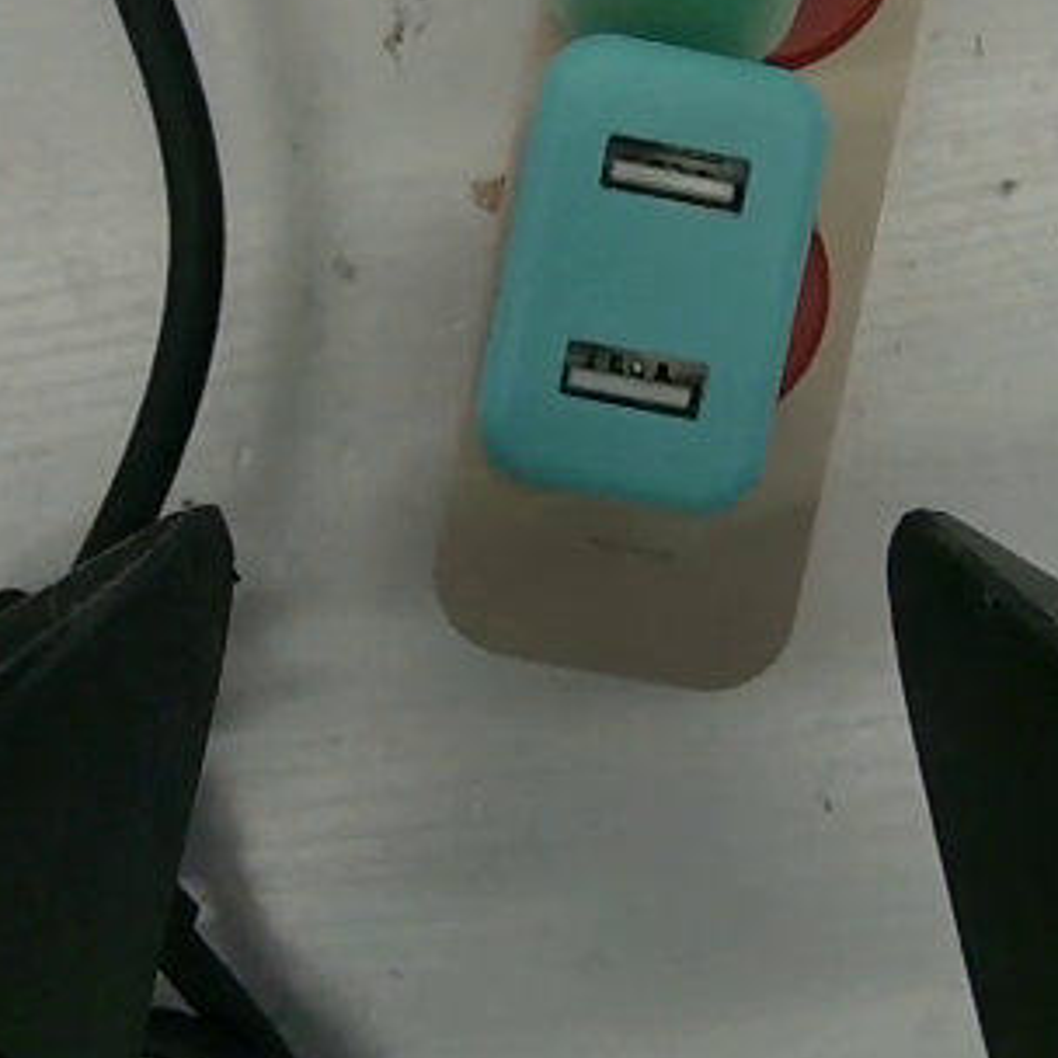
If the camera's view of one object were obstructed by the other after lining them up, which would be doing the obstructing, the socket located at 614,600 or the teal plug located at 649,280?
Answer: the teal plug
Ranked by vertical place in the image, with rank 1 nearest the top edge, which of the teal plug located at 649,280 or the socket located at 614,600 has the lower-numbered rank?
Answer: the teal plug
